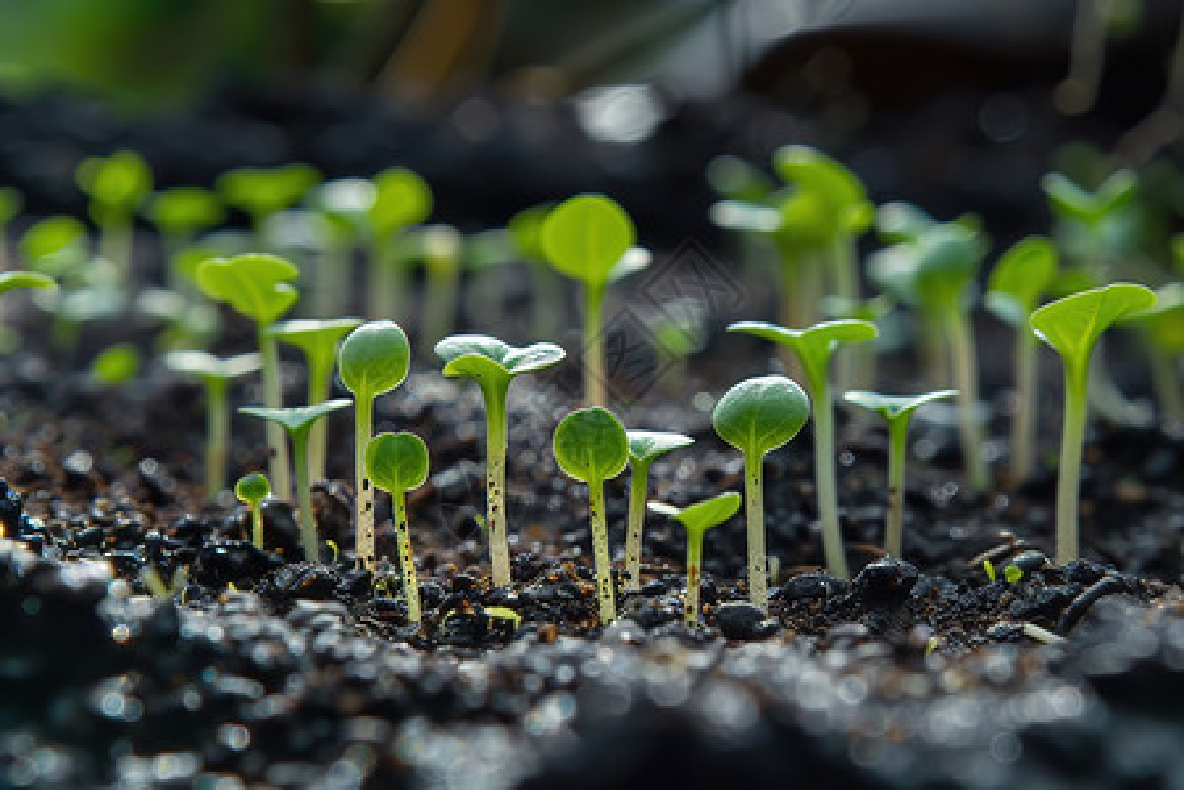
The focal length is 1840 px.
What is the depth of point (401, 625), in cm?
25.4
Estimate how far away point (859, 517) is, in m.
0.307
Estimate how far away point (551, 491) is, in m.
0.323
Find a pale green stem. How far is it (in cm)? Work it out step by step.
Position in the image: (495, 480)
Edge pixels: (493, 383), (501, 585)
Span in pixels = √((501 - 493)² + (585 - 383)²) = 202 px
Physical span ≈ 2.9 cm
Distance = focal length · physical span / span in pixels = 1840 · 2.9 / 202 = 26.4 cm
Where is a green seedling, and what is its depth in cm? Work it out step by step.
Position in the image: (940, 304)
Edge pixels: (911, 206), (987, 488)
Span in pixels = √((987 - 911)² + (488 - 206)²) = 292 px
Physical span ≈ 5.3 cm
Distance = focal length · physical span / span in pixels = 1840 · 5.3 / 292 = 33.4 cm
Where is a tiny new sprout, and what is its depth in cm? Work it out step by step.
Position in the image: (1074, 359)
Edge pixels: (1059, 562), (1095, 288)
Span in pixels = √((1095 - 1059)² + (562 - 288)²) = 276 px
Physical span ≈ 3.9 cm
Distance = focal length · physical span / span in pixels = 1840 · 3.9 / 276 = 26.0 cm
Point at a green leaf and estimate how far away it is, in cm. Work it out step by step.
Position in the image: (1087, 317)
Edge pixels: (1040, 338), (1151, 290)
Span in pixels = √((1151 - 1040)² + (338 - 290)²) = 121 px
Physical span ≈ 1.7 cm
Distance = focal length · physical span / span in pixels = 1840 · 1.7 / 121 = 25.9 cm
